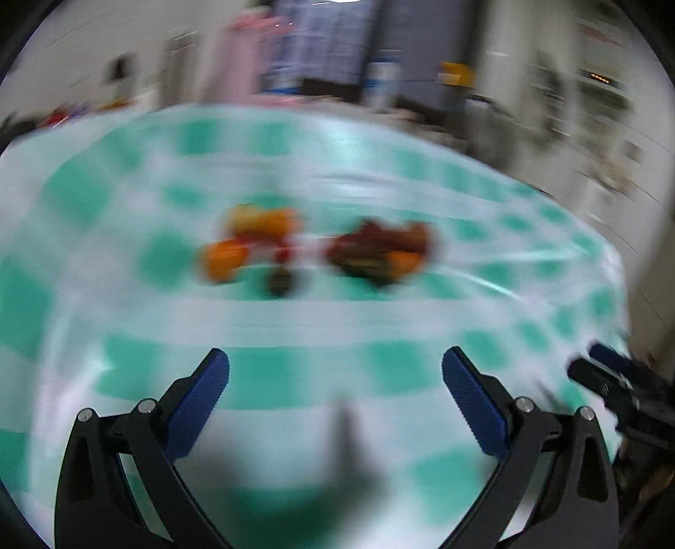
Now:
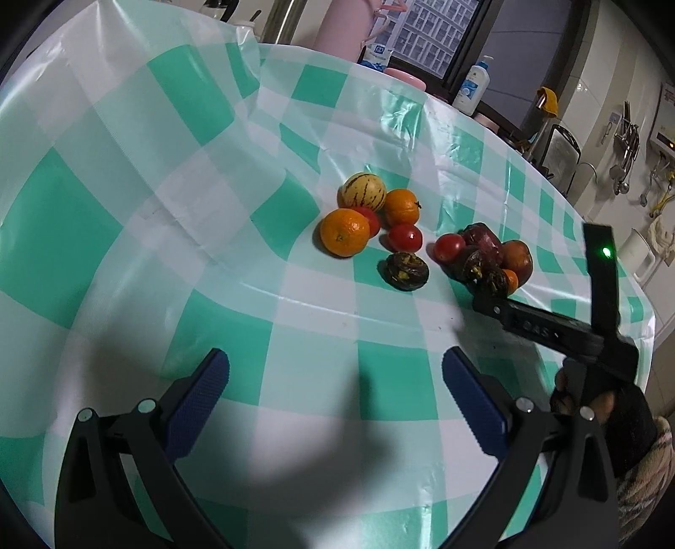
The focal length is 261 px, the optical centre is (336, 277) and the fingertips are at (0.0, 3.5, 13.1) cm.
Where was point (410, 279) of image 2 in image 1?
[289, 287]
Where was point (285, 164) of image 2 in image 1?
[167, 217]
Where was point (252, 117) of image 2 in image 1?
[139, 186]
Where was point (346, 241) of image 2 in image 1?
[219, 269]
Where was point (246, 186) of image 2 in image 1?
[132, 246]
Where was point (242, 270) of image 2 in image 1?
[138, 310]
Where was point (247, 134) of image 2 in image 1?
[127, 204]
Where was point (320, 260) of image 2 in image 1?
[205, 288]
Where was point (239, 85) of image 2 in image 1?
[124, 163]
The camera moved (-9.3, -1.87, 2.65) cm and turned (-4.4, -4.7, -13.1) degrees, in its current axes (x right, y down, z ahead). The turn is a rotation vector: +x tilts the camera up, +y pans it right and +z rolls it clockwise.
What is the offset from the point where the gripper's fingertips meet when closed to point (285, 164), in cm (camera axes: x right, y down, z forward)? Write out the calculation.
Same point in image 1: (167, 217)
Lens distortion: too large to triangulate
Depth ≈ 18.7 cm
Right of the camera ≈ -4.0 cm
Down from the camera ≈ -8.9 cm
Offset = (right, down, depth) - fingertips = (-4.0, -8.9, 18.7) - (0.0, 3.5, 13.1) = (-4.0, -12.4, 5.6) cm
Is that point where the fingertips would close? no
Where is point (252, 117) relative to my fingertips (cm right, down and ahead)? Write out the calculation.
Same point in image 1: (139, 186)
Lens distortion: too large to triangulate
Depth ≈ 19.5 cm
Right of the camera ≈ -7.5 cm
Down from the camera ≈ -14.6 cm
Offset = (right, down, depth) - fingertips = (-7.5, -14.6, 19.5) - (0.0, 3.5, 13.1) = (-7.5, -18.1, 6.4) cm
Is that point where the fingertips would close? no
